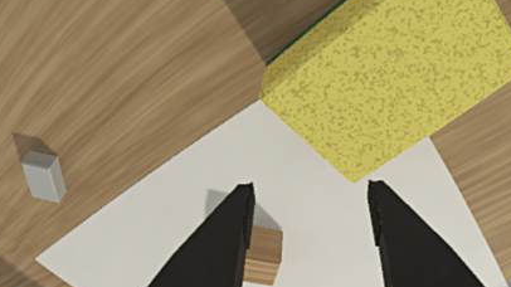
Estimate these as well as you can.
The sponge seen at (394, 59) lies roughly 63 mm from the fingertips.
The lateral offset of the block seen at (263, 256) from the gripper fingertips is 27 mm to the left.
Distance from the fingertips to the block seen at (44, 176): 194 mm.
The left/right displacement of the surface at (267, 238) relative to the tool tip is 26 mm to the left.
